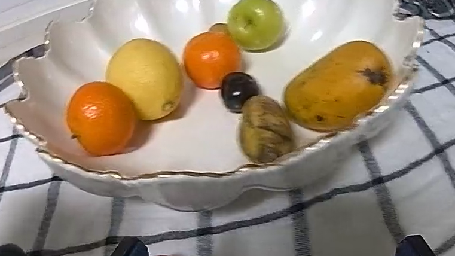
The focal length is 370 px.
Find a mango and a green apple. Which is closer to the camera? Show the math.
Mango: at (347, 82), depth ~ 19.8 cm
Green apple: at (254, 23), depth ~ 29.0 cm
Comparison: 19.8 < 29.0
Closer: mango
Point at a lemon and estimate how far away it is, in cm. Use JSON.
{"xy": [144, 69], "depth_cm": 22.2}
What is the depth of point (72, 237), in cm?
19.2
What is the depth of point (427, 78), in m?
0.29
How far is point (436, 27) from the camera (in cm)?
35.8
